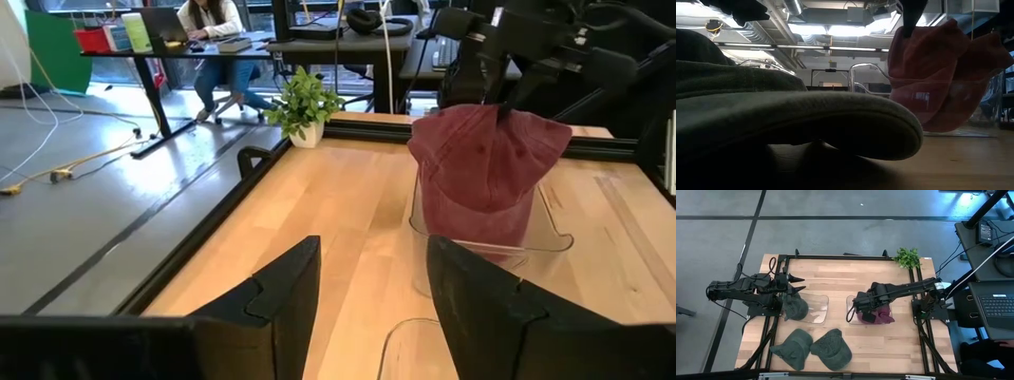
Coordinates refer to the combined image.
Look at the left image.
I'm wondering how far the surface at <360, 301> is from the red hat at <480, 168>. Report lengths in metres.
About 0.220 m

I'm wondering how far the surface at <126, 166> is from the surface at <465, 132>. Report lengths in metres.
About 2.801 m

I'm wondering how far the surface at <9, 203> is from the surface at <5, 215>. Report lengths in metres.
About 0.152 m

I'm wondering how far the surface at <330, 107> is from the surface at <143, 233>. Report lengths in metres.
About 1.613 m

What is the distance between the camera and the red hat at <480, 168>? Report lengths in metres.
About 0.393 m

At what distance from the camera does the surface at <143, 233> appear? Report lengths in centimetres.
About 188.4 cm

